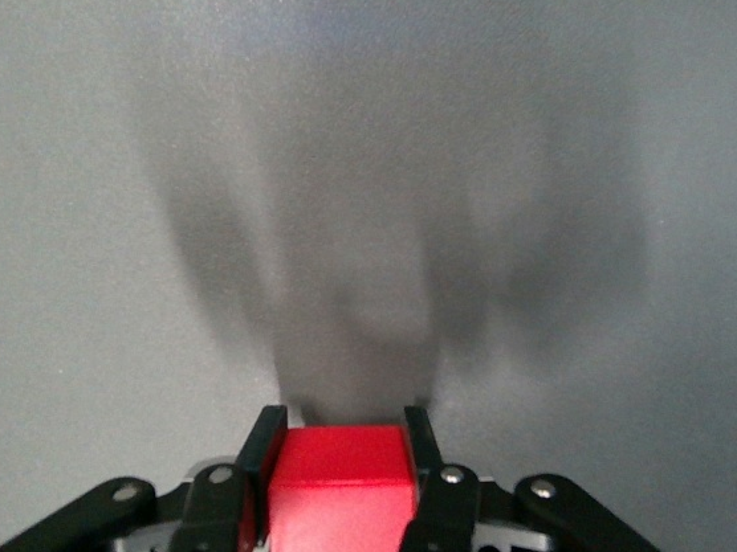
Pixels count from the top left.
true distance the point at x=129, y=261 to the shadowed grey table at x=74, y=207: 2.2 cm
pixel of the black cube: not found
distance camera to the red cube: 12.1 cm
